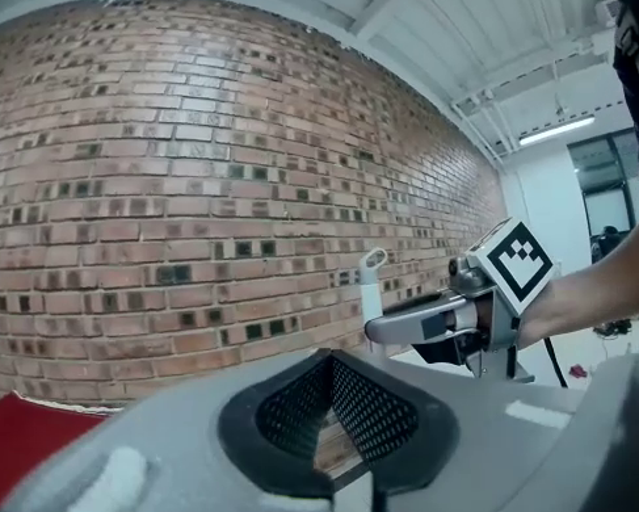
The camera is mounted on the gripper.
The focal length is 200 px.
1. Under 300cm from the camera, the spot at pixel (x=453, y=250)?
Yes
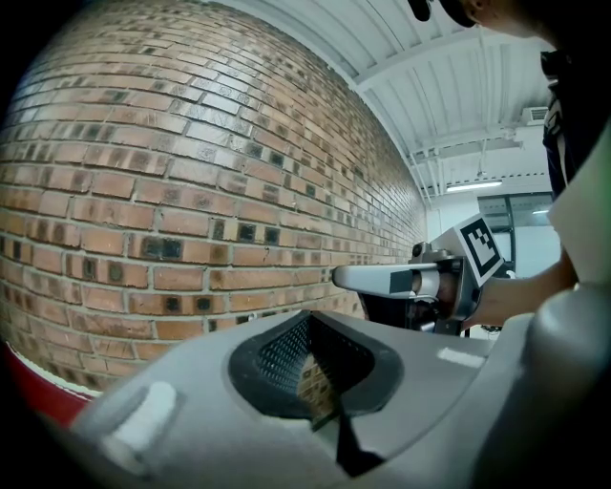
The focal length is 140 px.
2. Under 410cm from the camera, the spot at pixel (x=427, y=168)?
Yes
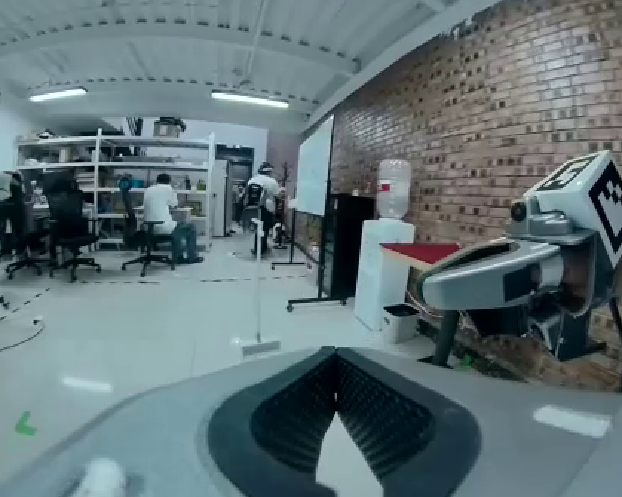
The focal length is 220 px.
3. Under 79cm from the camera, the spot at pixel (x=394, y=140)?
No
